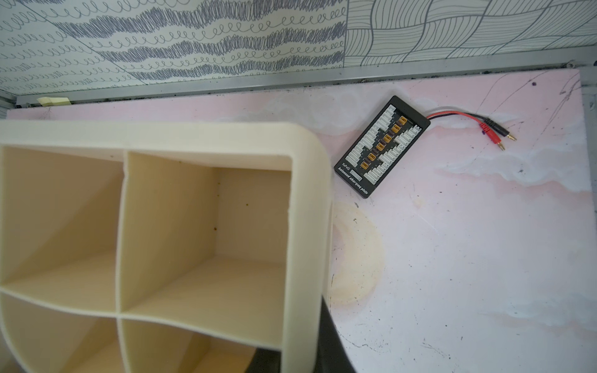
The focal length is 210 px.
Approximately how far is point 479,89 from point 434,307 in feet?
1.024

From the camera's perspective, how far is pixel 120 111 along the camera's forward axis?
430 millimetres

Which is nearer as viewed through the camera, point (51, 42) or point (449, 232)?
point (449, 232)

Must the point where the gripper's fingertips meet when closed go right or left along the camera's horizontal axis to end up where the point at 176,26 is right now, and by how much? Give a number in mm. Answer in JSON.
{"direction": "left", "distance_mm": 170}

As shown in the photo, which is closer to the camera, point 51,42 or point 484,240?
point 484,240

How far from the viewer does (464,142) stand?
1.031 ft

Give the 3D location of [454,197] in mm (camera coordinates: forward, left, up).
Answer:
(310, -237, -20)

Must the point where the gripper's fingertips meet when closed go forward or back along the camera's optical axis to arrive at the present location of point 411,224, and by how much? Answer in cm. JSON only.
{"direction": "forward", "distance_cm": 22.1}

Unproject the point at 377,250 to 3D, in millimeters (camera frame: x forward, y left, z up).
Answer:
(321, -127, -98)

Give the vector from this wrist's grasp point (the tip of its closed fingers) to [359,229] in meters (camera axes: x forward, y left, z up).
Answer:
(0.234, -0.101, -0.018)

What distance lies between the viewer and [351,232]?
330 millimetres

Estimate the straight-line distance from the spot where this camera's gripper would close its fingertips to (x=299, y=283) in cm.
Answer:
4.0

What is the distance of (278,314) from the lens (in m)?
0.085

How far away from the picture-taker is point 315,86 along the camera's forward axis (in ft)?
1.243

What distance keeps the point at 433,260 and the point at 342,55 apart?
0.328 meters

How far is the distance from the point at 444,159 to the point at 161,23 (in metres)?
0.450

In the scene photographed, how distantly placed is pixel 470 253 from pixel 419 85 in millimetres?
248

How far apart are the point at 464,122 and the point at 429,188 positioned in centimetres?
10.6

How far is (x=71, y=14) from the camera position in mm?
281

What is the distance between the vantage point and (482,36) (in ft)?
0.984

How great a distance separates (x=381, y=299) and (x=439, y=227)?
0.133 meters

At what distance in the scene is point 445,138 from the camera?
31.9 centimetres

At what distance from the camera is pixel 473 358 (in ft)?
0.942

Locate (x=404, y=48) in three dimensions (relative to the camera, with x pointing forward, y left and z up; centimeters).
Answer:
(32.4, -16.9, 19.5)
